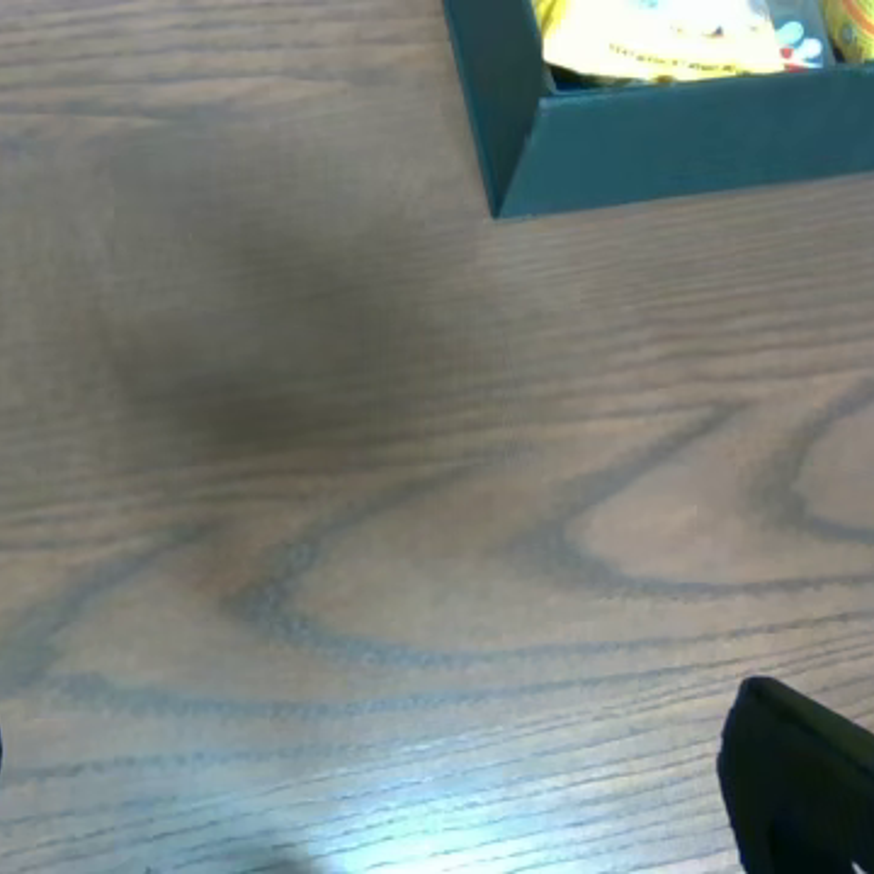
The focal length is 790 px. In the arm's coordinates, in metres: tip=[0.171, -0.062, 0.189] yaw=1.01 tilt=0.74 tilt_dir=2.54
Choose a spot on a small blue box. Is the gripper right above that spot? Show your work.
Small blue box: at (593, 146)
Spot straight below the gripper: (330, 683)
Offset right in the image ≈ 0.093 m
Offset up in the image ≈ 0.192 m
Image right, in the arm's axes = (cos(yaw), sin(yaw)) = (cos(1.01), sin(1.01)) = (0.532, 0.847)
Image up, in the arm's axes = (-sin(yaw), cos(yaw)) = (-0.847, 0.532)
Move = offset right × image right + offset up × image up = 0.093 × (0.532, 0.847) + 0.192 × (-0.847, 0.532) = (-0.113, 0.181) m
New position = tip + move = (0.171, -0.062) + (-0.113, 0.181) = (0.058, 0.119) m
Length of the move = √((-0.113)² + 0.181²) = 0.213 m
Lined up (within 0.02 m)? 0.213 ≥ 0.02, so no
